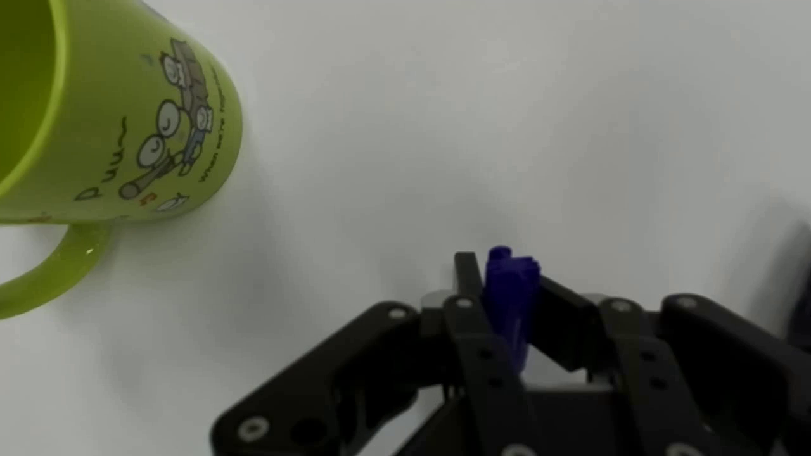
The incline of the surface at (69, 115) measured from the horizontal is 88°.
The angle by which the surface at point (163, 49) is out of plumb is 2°.
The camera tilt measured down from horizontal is 84°.
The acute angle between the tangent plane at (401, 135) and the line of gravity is 90°.
